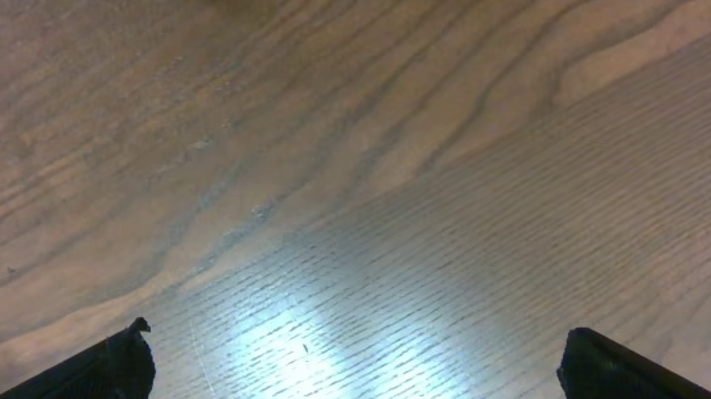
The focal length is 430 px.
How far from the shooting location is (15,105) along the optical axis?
20.4 cm

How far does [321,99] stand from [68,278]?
0.540 ft

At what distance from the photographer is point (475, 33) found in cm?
21.0

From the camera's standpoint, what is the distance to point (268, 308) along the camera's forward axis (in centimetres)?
23.6

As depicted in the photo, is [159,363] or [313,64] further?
[159,363]

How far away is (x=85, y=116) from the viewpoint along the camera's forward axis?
208 millimetres

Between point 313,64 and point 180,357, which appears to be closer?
point 313,64

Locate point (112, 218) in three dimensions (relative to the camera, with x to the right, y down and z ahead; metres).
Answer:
(-0.125, 0.010, 0.219)

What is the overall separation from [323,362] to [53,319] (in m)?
0.150

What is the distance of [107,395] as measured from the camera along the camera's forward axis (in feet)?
0.266

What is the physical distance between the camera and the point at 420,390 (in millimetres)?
253

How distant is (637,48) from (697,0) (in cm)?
3.5

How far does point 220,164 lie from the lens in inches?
8.53

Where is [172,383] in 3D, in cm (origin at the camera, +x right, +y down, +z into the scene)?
(-10.5, 10.6, 24.2)

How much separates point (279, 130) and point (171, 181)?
6.1 centimetres

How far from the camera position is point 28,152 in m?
0.210

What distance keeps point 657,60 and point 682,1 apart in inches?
1.12

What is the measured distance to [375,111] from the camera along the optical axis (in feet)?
0.707

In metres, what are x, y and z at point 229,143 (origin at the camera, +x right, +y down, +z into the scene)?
(-0.063, -0.028, 0.215)

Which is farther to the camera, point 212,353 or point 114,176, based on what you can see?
point 212,353

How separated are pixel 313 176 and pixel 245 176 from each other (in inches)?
1.38
